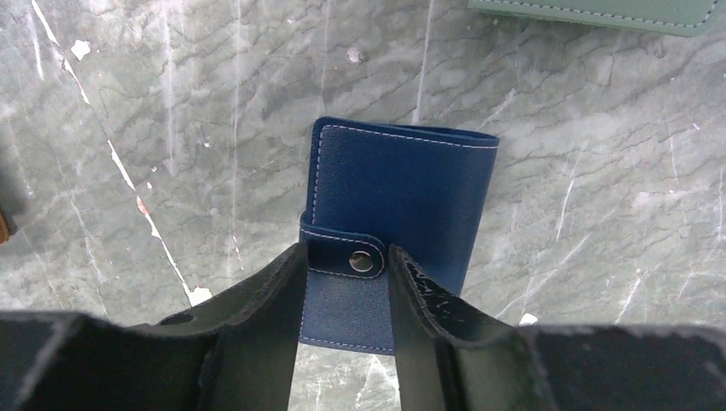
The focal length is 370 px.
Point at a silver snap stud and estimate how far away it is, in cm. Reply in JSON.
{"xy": [361, 261], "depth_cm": 14.6}
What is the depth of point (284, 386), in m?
0.112
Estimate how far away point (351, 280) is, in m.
0.154
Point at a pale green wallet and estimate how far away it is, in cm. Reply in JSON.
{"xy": [681, 17], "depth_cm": 10.9}
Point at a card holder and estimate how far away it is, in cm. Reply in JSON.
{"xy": [399, 179], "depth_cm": 13.8}
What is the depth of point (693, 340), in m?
0.033
